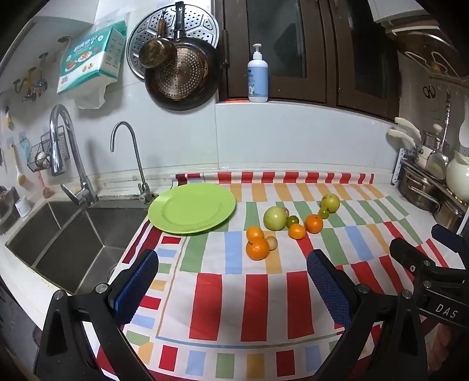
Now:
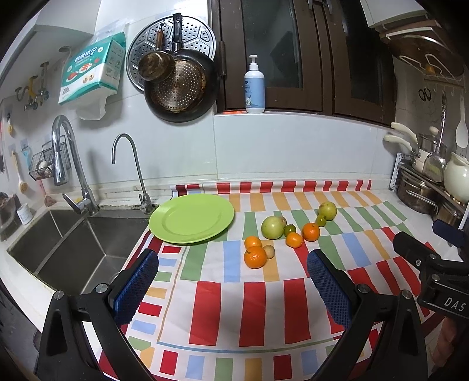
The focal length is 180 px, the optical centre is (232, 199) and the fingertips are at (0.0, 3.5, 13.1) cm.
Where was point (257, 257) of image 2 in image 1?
[259, 248]
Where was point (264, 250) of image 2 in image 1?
[266, 241]
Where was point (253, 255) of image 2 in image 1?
[256, 246]
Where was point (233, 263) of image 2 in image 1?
[235, 254]
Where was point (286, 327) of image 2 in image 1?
[289, 321]
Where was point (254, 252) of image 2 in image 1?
[256, 243]
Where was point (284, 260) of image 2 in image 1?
[287, 252]
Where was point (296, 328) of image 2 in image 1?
[299, 322]
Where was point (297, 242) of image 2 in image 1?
[300, 234]
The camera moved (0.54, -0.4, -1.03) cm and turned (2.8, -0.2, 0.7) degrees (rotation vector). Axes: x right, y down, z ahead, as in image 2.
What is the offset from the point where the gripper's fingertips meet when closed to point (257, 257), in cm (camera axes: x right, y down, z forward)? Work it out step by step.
In image 1: (259, 248)
Lens distortion: small
With the camera's turn undone = (259, 248) rotated by (-2.8, 0.2, -0.7) degrees = (261, 257)
Parallax in x = 261 - 257 = 4 px, too small to triangulate
Depth by eye ≈ 30.0 cm
Right of the camera ≈ 4.3 cm
Down from the camera ≈ 10.1 cm
From the fingertips = (right, down, depth) - fingertips = (4.3, 10.1, 30.0) - (0.0, 3.5, 13.1) = (4.3, 6.6, 16.9) cm
Would the fingertips close on that exact spot? no
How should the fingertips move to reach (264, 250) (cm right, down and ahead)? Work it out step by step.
In image 1: (266, 241)
Lens distortion: small
With the camera's turn undone = (266, 241) rotated by (-2.8, 0.2, -0.7) degrees = (268, 250)
Parallax in x = 268 - 264 = 4 px, too small to triangulate
Depth by eye ≈ 32.6 cm
Right of the camera ≈ 6.0 cm
Down from the camera ≈ 9.6 cm
From the fingertips = (right, down, depth) - fingertips = (6.0, 9.6, 32.6) - (0.0, 3.5, 13.1) = (6.0, 6.1, 19.5) cm
Would the fingertips close on that exact spot? no
